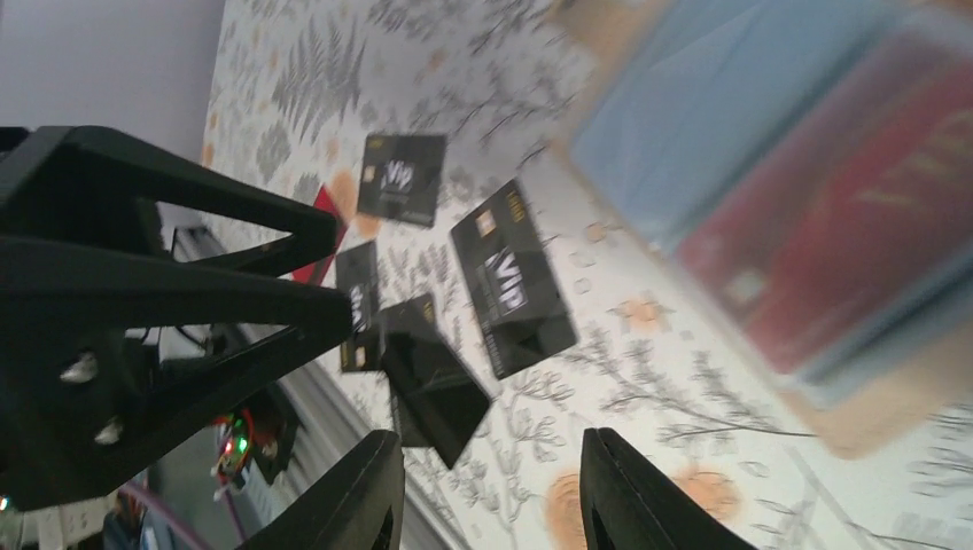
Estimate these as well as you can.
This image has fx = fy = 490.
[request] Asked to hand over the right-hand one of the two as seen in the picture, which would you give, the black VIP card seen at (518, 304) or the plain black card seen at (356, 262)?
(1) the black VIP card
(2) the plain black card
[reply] (1)
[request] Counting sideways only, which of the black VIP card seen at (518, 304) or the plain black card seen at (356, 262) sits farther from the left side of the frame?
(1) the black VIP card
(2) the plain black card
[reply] (1)
